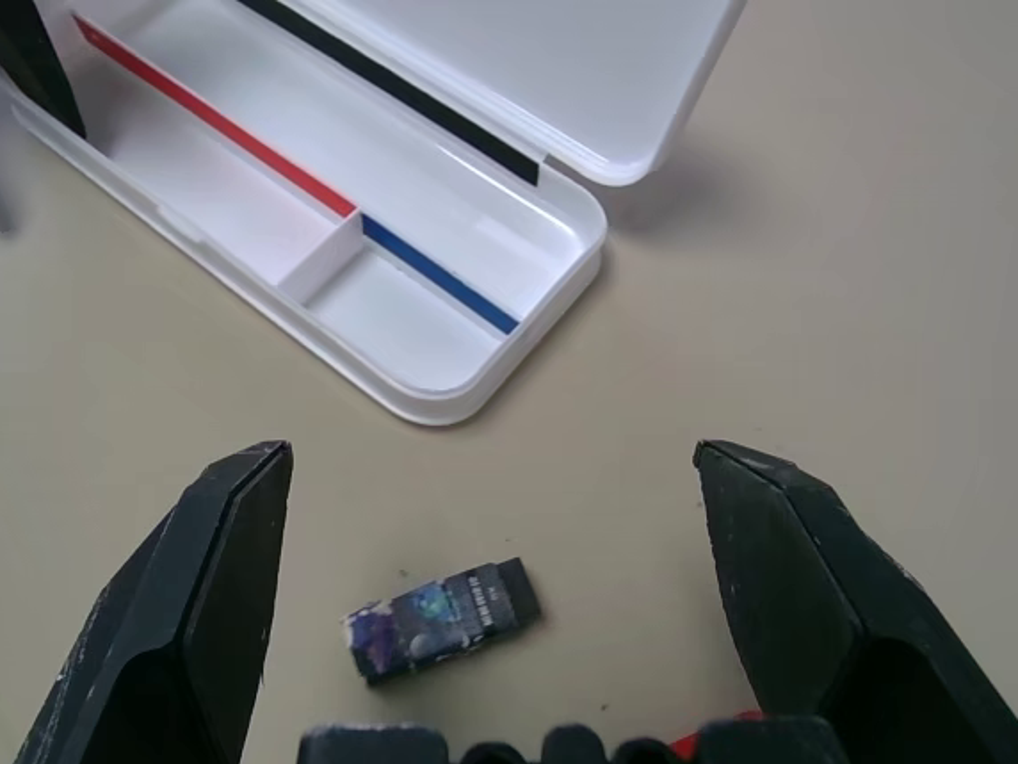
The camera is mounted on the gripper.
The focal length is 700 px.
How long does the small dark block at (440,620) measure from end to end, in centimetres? ~4.4cm.
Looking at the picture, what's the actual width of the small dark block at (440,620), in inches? ~0.7in.
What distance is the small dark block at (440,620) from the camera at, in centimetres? ~16.0cm.
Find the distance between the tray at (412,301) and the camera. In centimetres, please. ~20.0cm.
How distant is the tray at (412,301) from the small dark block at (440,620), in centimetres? ~9.0cm.
